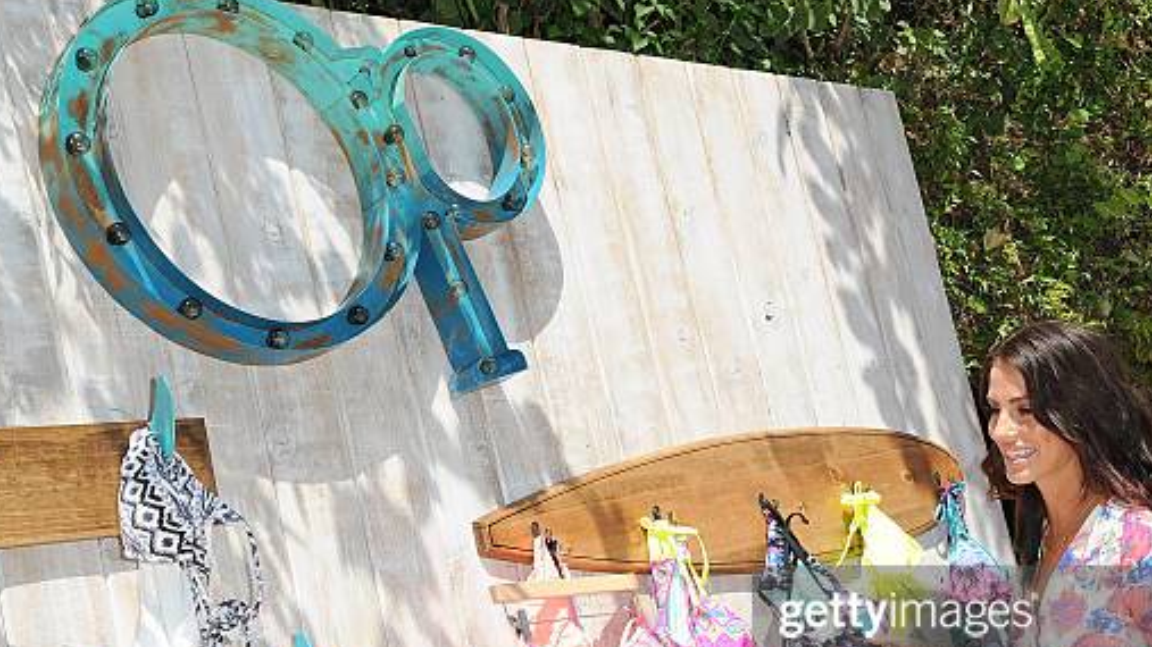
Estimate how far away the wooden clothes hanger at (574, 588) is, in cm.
247.5
